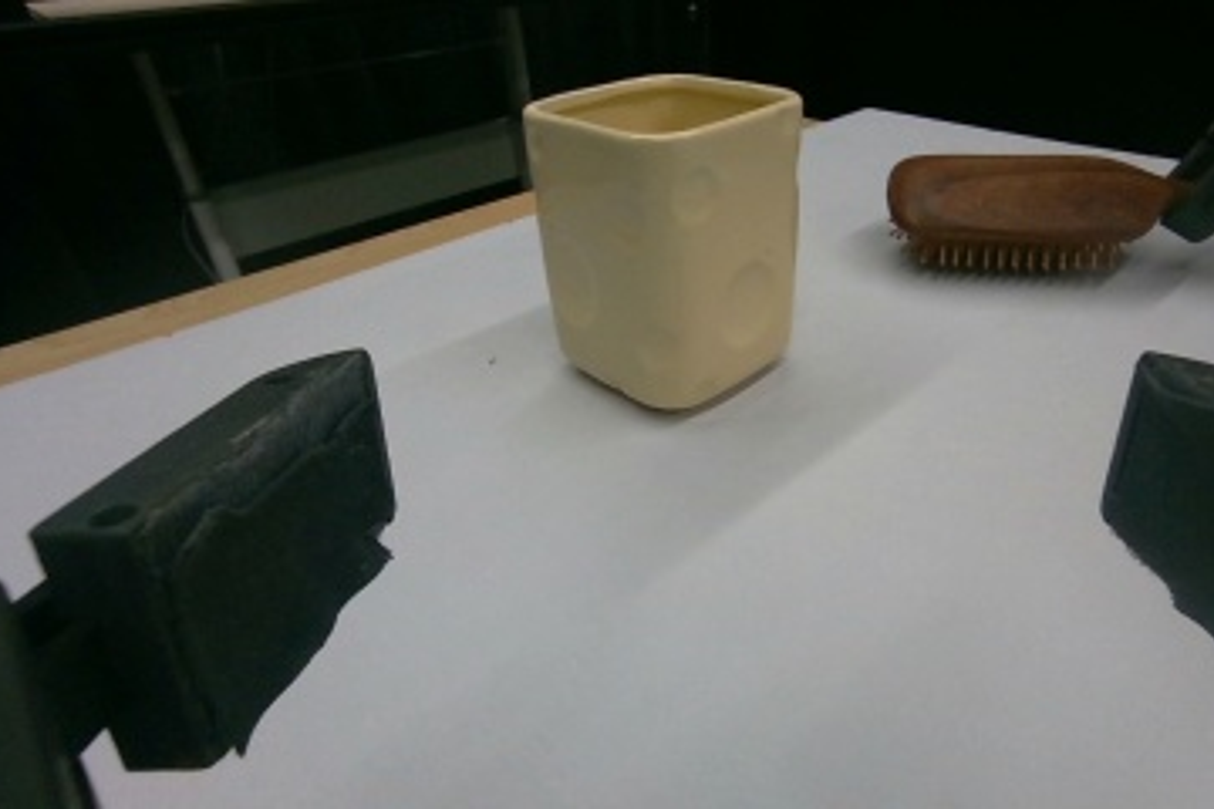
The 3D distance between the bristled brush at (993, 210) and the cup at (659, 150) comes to 21.8 centimeters.
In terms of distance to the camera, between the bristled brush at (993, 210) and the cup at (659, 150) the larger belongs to the bristled brush.
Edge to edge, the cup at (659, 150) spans 9.5 centimeters.
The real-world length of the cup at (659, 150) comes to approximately 13.9 centimeters.
